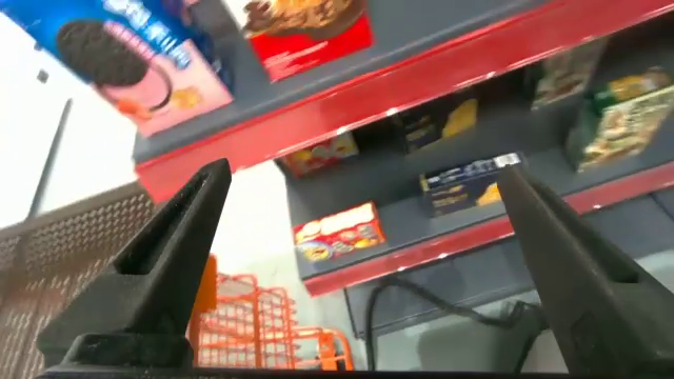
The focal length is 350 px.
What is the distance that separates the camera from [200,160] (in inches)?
11.58

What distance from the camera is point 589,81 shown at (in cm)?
66.6

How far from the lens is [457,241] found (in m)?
0.624

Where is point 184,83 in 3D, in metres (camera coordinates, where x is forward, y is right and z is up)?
(0.269, -0.121, 0.084)

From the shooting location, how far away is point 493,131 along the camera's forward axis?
0.672 meters

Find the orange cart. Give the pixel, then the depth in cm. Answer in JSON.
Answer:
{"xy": [257, 315], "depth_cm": 49.8}

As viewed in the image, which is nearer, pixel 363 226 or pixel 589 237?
pixel 589 237

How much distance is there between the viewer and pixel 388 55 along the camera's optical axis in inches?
10.60

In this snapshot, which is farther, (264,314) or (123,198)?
(264,314)

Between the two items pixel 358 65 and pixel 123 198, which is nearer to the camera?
pixel 358 65

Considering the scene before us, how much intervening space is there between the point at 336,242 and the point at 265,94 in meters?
0.347

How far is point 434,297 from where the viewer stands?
0.902m

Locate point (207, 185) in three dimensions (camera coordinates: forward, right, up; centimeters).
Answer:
(10.9, -4.2, 0.2)

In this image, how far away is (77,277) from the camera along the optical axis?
432 mm

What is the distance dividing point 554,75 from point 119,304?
722 millimetres

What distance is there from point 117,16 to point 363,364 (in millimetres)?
908

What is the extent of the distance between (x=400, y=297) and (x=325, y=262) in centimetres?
38.4

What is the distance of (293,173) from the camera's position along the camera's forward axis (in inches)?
28.48
